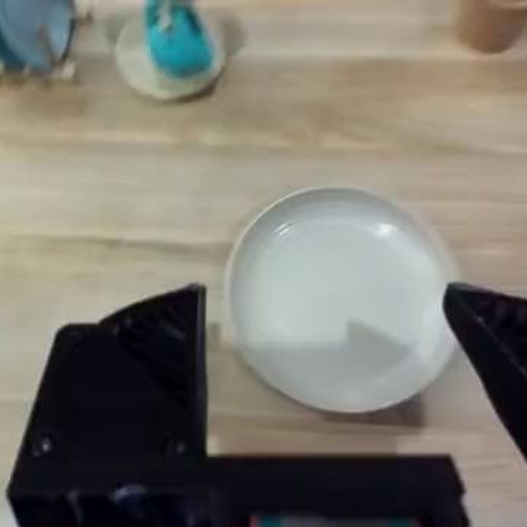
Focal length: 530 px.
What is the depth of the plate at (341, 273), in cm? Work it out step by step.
Real span ≈ 18.2 cm
Edge pixels: (341, 189), (341, 410)
Span in the image = 410 − 189 = 221 px
Distance = focal length × real span ÷ span in the image = 530 × 18.2 ÷ 221 = 43.6 cm
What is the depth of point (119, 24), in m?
0.513
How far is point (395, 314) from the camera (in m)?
0.423
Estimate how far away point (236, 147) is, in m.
0.471
